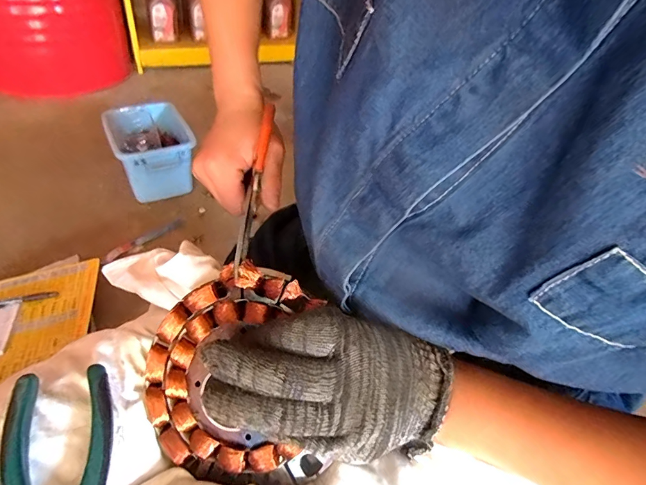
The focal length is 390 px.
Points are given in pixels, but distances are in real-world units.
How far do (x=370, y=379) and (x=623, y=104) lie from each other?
16.5 cm

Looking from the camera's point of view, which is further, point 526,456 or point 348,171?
point 526,456

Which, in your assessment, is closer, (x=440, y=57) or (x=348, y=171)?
(x=440, y=57)

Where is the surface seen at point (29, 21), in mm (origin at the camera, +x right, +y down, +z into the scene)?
(-941, -708, 1157)

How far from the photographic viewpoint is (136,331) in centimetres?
28.6

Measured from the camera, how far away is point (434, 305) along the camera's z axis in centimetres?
25.6

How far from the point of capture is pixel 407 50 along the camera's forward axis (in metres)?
0.166

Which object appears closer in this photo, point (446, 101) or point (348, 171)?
point (446, 101)

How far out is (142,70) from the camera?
5.000ft

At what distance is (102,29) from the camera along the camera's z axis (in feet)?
4.475

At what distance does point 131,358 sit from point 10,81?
139.9 centimetres

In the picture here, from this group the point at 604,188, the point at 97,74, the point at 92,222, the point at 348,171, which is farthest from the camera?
the point at 97,74

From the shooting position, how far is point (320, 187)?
0.739 ft

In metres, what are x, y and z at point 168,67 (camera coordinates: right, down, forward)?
(-0.661, -0.745, 1.585)

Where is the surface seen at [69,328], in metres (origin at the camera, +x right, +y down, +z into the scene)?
(-0.382, 0.129, 0.548)

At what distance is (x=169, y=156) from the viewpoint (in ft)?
2.989

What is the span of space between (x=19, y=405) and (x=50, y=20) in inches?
58.28

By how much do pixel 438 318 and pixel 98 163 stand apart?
1.135 meters

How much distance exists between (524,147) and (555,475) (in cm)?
18.7

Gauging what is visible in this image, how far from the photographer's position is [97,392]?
235 millimetres

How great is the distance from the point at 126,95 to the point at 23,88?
1.191 feet

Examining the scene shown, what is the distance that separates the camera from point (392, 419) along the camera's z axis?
226 mm

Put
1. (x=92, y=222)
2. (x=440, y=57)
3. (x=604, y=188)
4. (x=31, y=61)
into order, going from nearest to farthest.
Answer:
(x=604, y=188) < (x=440, y=57) < (x=92, y=222) < (x=31, y=61)
